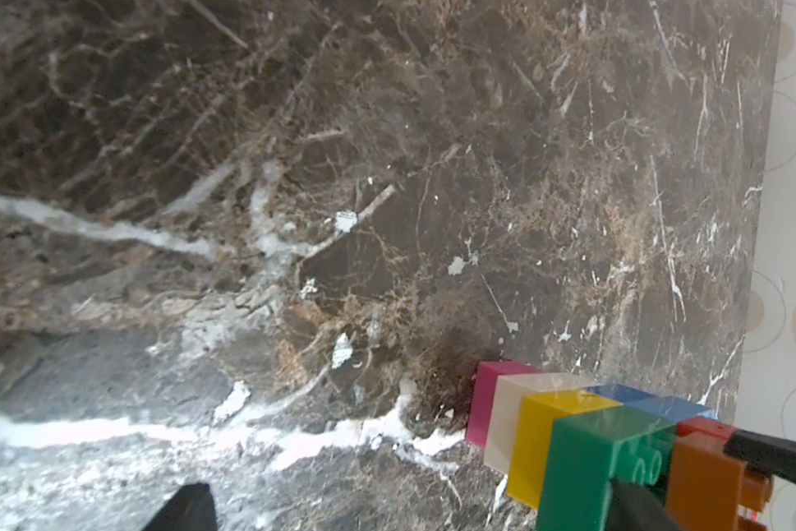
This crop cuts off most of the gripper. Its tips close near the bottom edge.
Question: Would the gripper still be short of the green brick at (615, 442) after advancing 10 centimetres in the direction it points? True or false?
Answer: false

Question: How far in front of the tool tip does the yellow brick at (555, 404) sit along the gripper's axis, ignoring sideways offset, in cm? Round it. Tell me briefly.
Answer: Around 7 centimetres to go.

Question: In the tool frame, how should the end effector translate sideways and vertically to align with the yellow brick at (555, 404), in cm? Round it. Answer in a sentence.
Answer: The gripper should go 5 centimetres to the right and 5 centimetres down.

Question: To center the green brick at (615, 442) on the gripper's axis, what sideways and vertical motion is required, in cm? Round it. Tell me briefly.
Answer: It's 6 centimetres to the right and 4 centimetres down.

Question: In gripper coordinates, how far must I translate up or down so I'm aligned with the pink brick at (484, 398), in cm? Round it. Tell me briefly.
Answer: The gripper should go 8 centimetres down.

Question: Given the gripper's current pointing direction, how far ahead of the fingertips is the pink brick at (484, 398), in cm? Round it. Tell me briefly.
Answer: It's 10 centimetres.

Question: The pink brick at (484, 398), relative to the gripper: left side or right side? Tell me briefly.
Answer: I'd say right.

